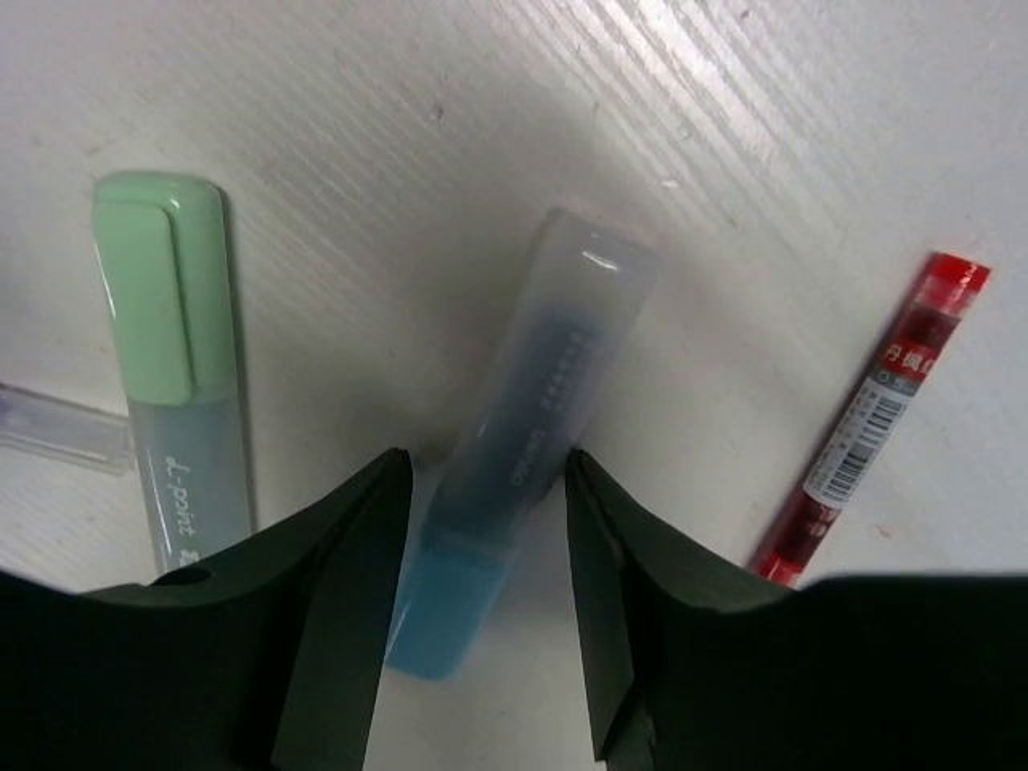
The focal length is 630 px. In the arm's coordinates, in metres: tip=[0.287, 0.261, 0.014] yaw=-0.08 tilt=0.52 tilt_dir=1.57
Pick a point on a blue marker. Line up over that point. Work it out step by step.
Blue marker: at (522, 436)
Where the gripper would land: (487, 465)
Error right in the picture: about 0.008 m
Error up in the picture: about 0.009 m
Picture right, in the arm's axes = (cos(yaw), sin(yaw)) = (cos(-0.08), sin(-0.08)) = (0.997, -0.080)
Picture up, in the arm's axes = (-sin(yaw), cos(yaw)) = (0.080, 0.997)
Move = error right * picture right + error up * picture up = 0.008 * (0.997, -0.080) + 0.009 * (0.080, 0.997) = (0.009, 0.008) m
New position = tip + move = (0.287, 0.261) + (0.009, 0.008) = (0.296, 0.269) m
Distance to move = sqrt(0.009^2 + 0.008^2) = 0.012 m
Lined up before the move (within 0.02 m)? 0.012 < 0.02, so yes
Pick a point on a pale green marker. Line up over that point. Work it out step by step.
Pale green marker: at (169, 370)
Where the gripper would land: (487, 465)
Error right in the picture: about -0.064 m
Error up in the picture: about 0.027 m
Picture right, in the arm's axes = (cos(yaw), sin(yaw)) = (cos(-0.08), sin(-0.08)) = (0.997, -0.080)
Picture up, in the arm's axes = (-sin(yaw), cos(yaw)) = (0.080, 0.997)
Move = error right * picture right + error up * picture up = -0.064 * (0.997, -0.080) + 0.027 * (0.080, 0.997) = (-0.062, 0.032) m
New position = tip + move = (0.287, 0.261) + (-0.062, 0.032) = (0.225, 0.293) m
Distance to move = sqrt((-0.062)^2 + 0.032^2) = 0.070 m
Lined up before the move (within 0.02 m)? 0.070 >= 0.02, so no
